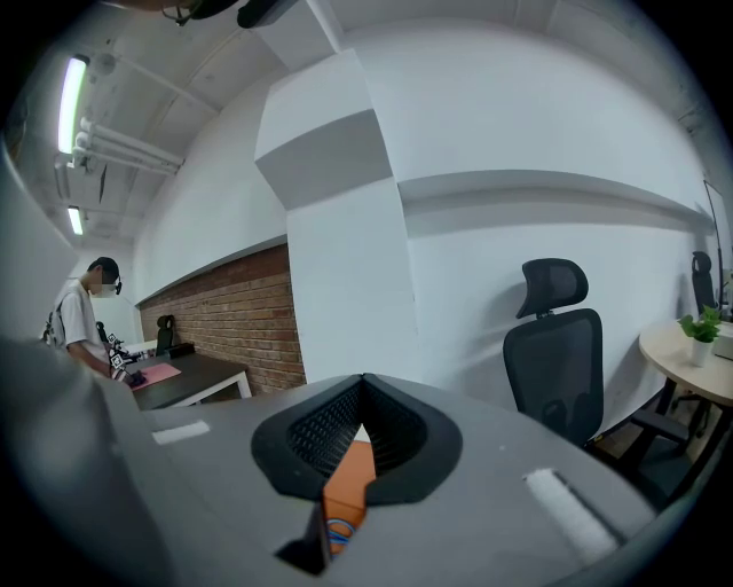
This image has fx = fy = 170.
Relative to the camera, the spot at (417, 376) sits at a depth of 0.475 m.
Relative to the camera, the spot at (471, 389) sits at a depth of 0.602 m.
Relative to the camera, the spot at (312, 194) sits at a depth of 0.534 m.
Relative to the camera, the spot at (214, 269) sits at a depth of 1.022 m.
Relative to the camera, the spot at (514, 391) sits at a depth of 0.351 m.
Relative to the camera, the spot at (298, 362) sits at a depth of 0.839 m.
